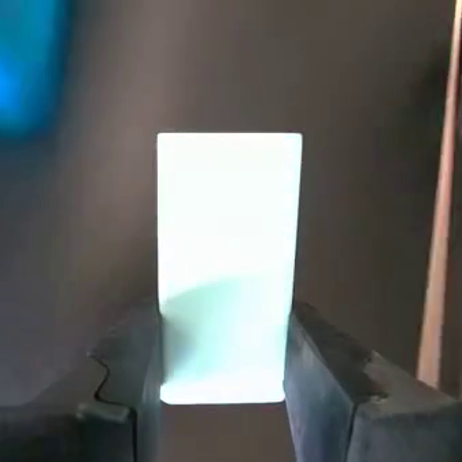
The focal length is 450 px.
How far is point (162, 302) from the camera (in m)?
0.094
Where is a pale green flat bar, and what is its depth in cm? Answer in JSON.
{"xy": [228, 263], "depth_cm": 9.2}
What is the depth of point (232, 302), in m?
0.092
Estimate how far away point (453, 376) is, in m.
0.216
